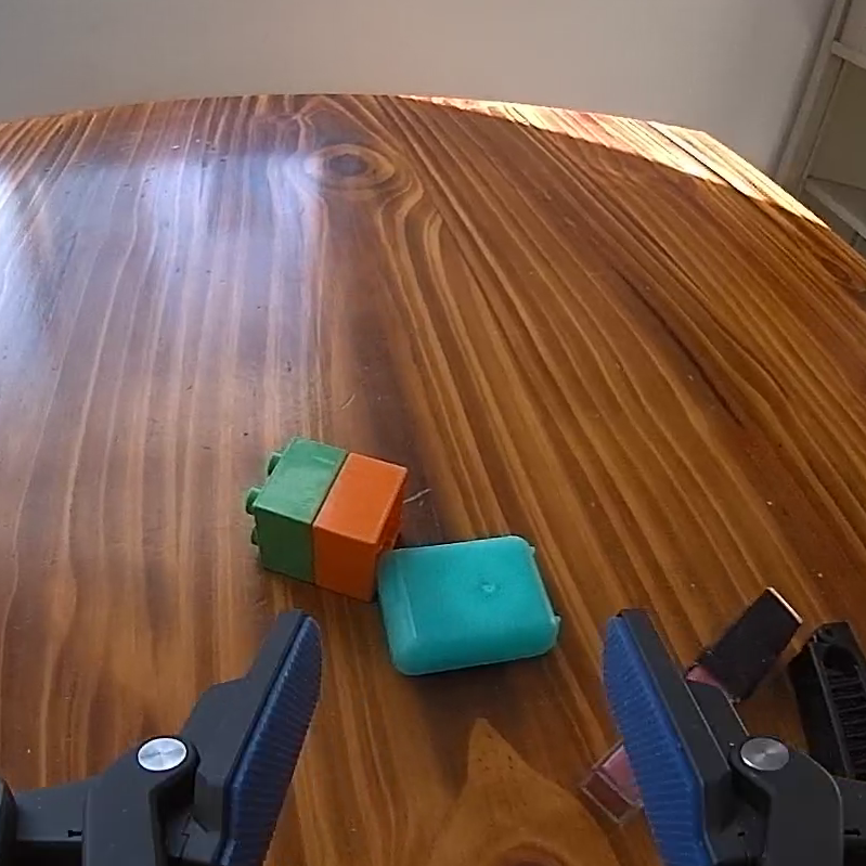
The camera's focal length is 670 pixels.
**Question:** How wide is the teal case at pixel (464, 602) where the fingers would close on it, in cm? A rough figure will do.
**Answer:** 5 cm

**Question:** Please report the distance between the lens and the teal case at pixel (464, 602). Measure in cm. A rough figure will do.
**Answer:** 19 cm

